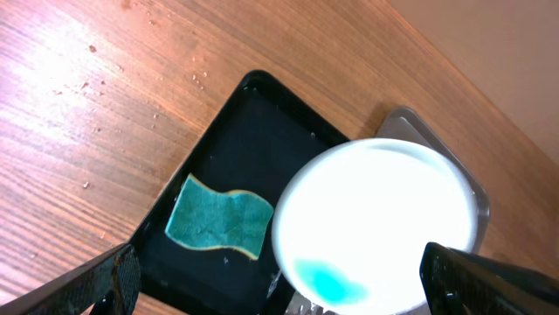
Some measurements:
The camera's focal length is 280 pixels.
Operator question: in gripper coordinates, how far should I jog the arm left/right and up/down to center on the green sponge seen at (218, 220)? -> 6.7 cm to the left / 12.3 cm down
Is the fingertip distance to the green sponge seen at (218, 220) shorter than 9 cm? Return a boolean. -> false
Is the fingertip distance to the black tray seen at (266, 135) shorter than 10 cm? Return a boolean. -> false
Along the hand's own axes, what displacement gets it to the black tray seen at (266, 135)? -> 1.8 cm to the left / 6.6 cm down / 27.9 cm forward
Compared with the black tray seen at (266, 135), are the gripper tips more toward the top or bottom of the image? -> bottom
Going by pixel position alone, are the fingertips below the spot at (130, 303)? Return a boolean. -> false
